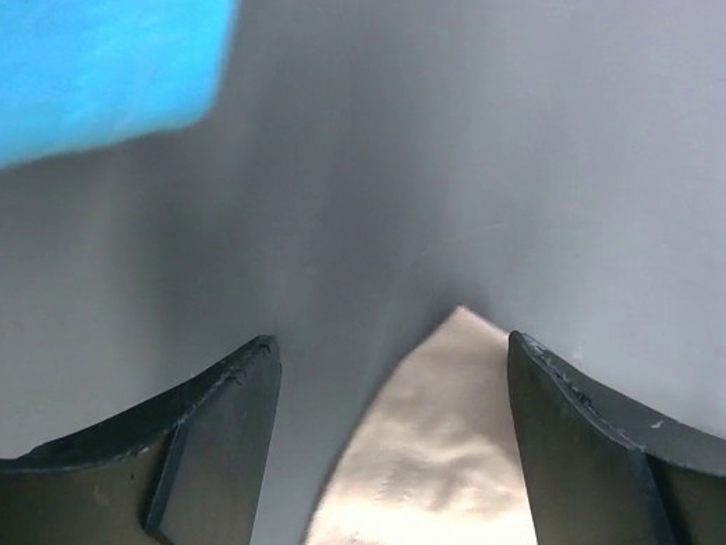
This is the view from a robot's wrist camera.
Q: From this vantage point, how far off is the point at (427, 478)? (in millimetres) Answer in JSON.
A: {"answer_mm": 158}
Q: What's the z-distance of the point at (305, 431) from the camera? (in millimetres) Answer in JSON.
A: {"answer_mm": 155}
Q: So which is further, the point at (403, 46) or the point at (222, 522)? Answer in JSON.
A: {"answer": "point at (403, 46)"}
Q: What's the distance to the point at (441, 180) from the camera position? (in millimetres) Answer in JSON.
A: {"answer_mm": 154}
Q: If I'm looking through this camera, how far away is the point at (252, 343)? (in millimetres) Answer in JSON.
A: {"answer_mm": 138}
